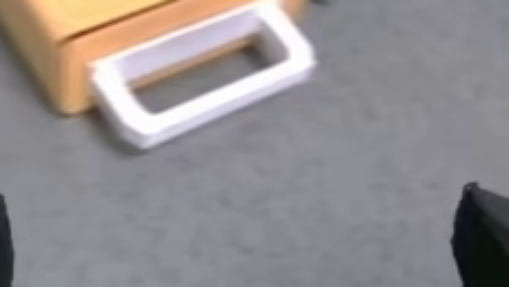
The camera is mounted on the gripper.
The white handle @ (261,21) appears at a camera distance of 50.0 cm.
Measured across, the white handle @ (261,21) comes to 6.5 cm.
